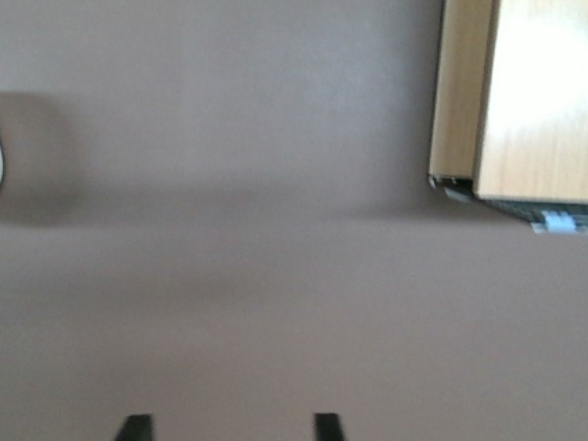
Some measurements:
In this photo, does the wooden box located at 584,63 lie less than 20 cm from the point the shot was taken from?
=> No.
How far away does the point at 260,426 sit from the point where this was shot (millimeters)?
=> 613 mm.
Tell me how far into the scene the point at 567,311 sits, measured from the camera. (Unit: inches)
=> 23.1 in.
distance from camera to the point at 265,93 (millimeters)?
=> 547 mm.
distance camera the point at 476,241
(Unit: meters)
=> 0.574 m.
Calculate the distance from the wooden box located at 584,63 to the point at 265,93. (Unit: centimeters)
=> 28.4 cm.
